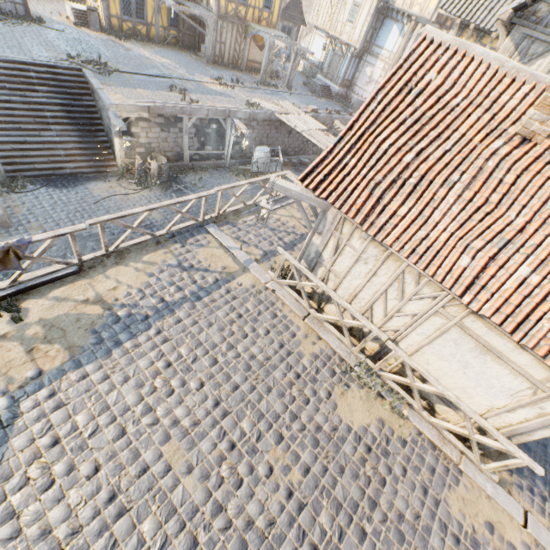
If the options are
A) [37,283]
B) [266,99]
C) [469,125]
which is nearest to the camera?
[469,125]

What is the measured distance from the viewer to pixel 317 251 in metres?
6.84

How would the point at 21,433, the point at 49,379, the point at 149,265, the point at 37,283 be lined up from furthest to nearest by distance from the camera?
the point at 149,265
the point at 37,283
the point at 49,379
the point at 21,433

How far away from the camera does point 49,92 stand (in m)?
13.3

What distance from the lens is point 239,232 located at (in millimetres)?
9078

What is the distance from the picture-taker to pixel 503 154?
5.18m

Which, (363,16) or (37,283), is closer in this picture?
(37,283)

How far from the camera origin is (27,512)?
150 inches

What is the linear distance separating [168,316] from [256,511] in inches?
161

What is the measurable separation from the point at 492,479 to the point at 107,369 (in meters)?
8.25

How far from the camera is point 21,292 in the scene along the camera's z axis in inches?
225

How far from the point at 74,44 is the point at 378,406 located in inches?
940

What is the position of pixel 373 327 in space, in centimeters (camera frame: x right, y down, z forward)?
(226, 121, 631)

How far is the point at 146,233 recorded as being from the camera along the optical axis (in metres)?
7.32

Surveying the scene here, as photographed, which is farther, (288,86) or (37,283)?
(288,86)

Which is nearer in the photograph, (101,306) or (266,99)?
(101,306)

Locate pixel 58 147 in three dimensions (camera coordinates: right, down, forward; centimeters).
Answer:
(-1040, -612, 1318)

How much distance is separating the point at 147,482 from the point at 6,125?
53.0ft

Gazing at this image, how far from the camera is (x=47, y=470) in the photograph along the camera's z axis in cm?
413

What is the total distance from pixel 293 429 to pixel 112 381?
3608 millimetres

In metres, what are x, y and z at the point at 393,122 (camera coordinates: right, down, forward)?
(2.53, -3.27, 5.90)

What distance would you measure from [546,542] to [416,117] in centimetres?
888

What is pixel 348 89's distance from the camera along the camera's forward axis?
1003 inches
